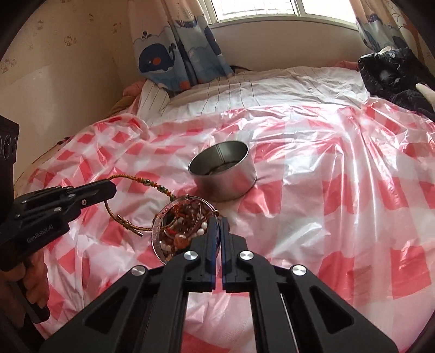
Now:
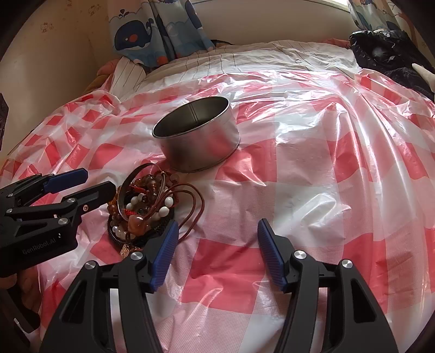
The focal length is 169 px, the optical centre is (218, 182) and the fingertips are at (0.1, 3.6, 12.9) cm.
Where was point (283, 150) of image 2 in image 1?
[288, 189]
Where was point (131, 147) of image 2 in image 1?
[167, 177]
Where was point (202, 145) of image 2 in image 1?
[228, 184]
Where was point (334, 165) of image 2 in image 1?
[325, 201]
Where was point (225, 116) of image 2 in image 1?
[246, 160]
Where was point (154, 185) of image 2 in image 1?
[193, 213]
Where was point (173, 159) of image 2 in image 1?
[205, 191]
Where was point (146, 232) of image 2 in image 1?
[186, 246]
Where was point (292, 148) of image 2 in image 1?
[295, 188]
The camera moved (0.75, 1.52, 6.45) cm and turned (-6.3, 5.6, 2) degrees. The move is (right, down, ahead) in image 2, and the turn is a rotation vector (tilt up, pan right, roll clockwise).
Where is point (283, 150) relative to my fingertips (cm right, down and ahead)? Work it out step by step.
Match in image 1: (288, 189)
Lens distortion: too large to triangulate
Estimated depth ≈ 15.7 cm
Right of the camera ≈ 6.5 cm
Down from the camera ≈ -3.2 cm
Offset = (right, down, depth) − fingertips = (6.5, -3.2, 15.7) − (0.1, 3.6, 12.9) = (6.4, -6.8, 2.8) cm
If I closed now, would that point be between the fingertips? no
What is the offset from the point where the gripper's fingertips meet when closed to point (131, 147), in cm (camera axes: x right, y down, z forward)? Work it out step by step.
Match in image 1: (167, 177)
Lens distortion: too large to triangulate
Estimated depth ≈ 23.5 cm
Right of the camera ≈ -13.6 cm
Down from the camera ≈ -5.5 cm
Offset = (right, down, depth) − fingertips = (-13.6, -5.5, 23.5) − (0.1, 3.6, 12.9) = (-13.7, -9.1, 10.6) cm
If I closed now, would that point be between the fingertips? no
